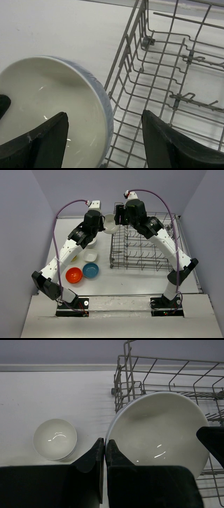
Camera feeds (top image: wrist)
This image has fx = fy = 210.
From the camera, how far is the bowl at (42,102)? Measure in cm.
21.9 centimeters
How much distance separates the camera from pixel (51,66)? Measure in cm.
18.4 centimeters
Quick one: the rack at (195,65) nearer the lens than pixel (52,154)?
No
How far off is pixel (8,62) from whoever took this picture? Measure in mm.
610 millimeters
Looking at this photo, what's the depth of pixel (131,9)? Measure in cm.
59.1 centimeters
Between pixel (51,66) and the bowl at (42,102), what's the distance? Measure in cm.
5.3 centimeters
